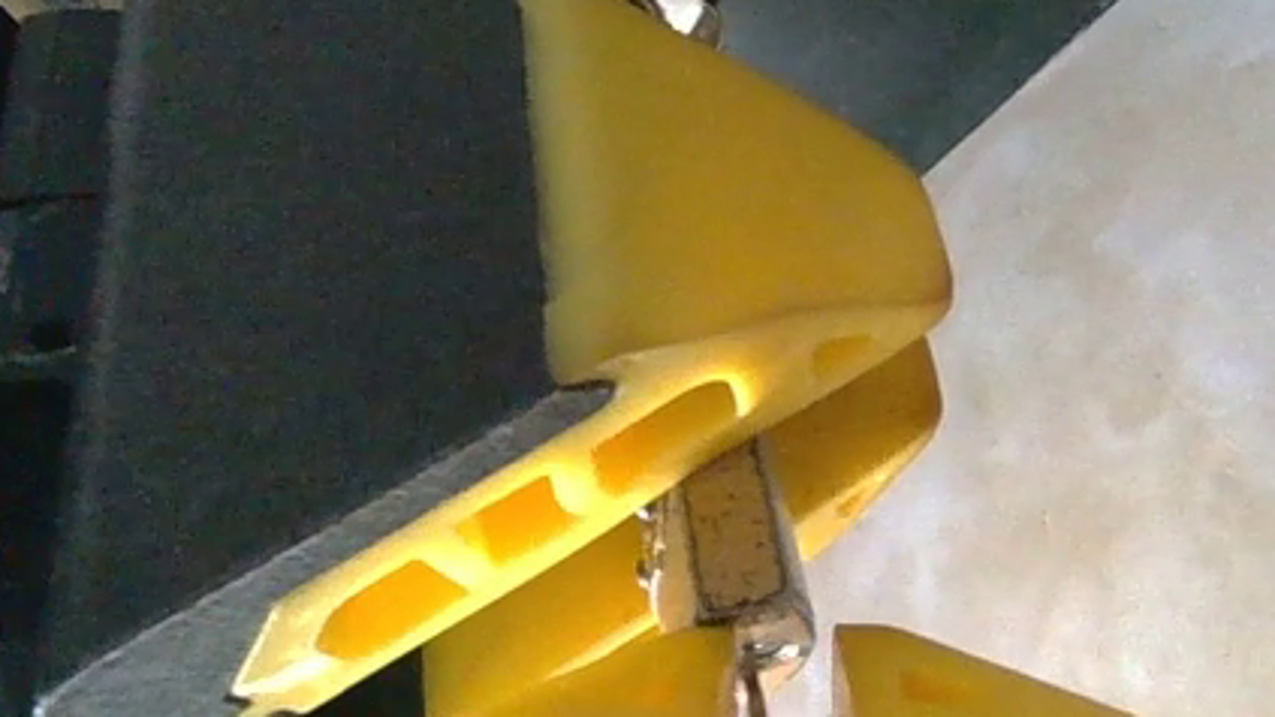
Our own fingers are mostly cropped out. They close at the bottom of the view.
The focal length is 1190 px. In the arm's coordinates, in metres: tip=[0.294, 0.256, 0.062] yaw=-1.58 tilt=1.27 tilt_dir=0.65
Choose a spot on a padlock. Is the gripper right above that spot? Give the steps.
Padlock: pixel (724, 549)
Going straight down, the gripper lands at: (786, 683)
Offset right in the picture ≈ 0.003 m
Offset up in the picture ≈ 0.009 m
Picture right, in the arm's axes = (cos(yaw), sin(yaw)) = (cos(-1.58), sin(-1.58)) = (-0.009, -1.000)
Picture up, in the arm's axes = (-sin(yaw), cos(yaw)) = (1.000, -0.009)
Move = offset right * picture right + offset up * picture up = 0.003 * (-0.009, -1.000) + 0.009 * (1.000, -0.009) = (0.009, -0.003) m
New position = tip + move = (0.294, 0.256) + (0.009, -0.003) = (0.303, 0.253) m
Distance to move = sqrt(0.009^2 + (-0.003)^2) = 0.009 m
Lined up (within 0.02 m)? 0.009 < 0.02, so yes
